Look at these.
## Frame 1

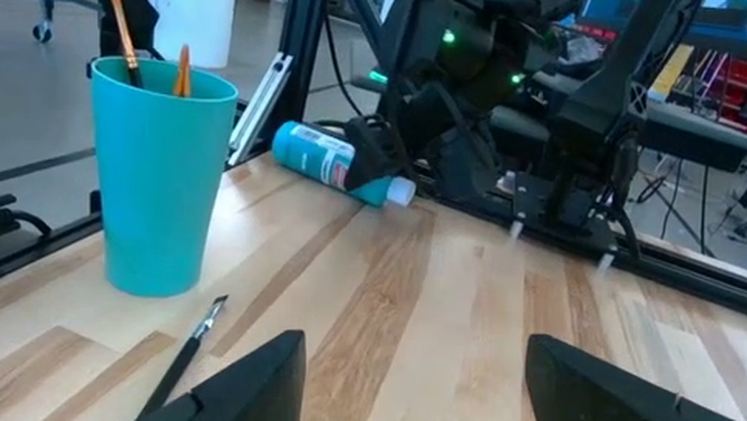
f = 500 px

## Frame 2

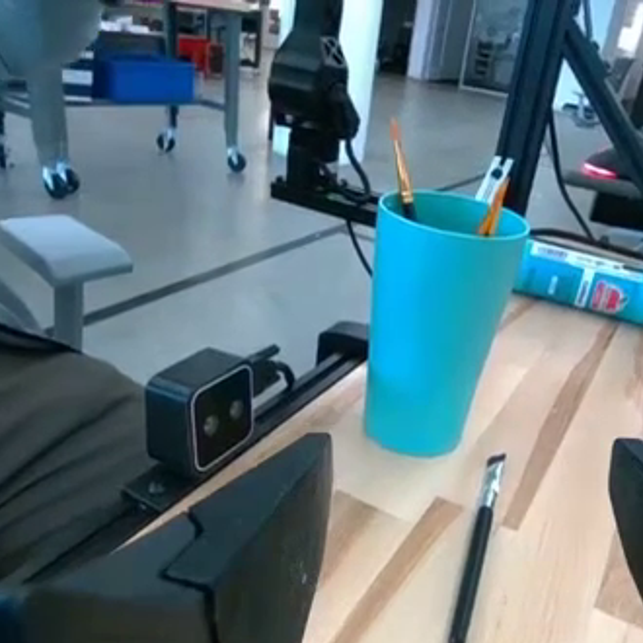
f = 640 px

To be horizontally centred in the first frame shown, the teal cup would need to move right.
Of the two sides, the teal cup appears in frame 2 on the right.
